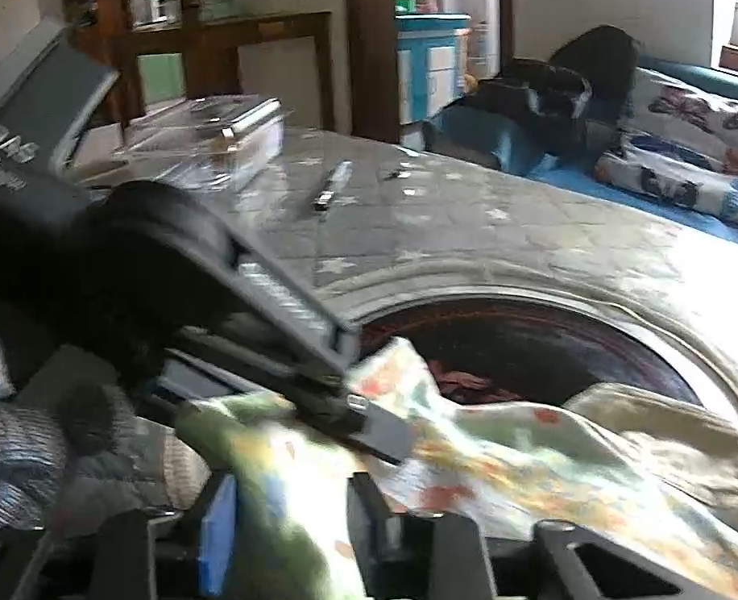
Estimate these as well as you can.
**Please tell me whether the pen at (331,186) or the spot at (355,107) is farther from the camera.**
The spot at (355,107) is the more distant one.

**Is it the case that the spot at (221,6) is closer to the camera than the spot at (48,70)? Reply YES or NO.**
NO

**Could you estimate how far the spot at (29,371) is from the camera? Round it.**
Somewhere near 15 centimeters.

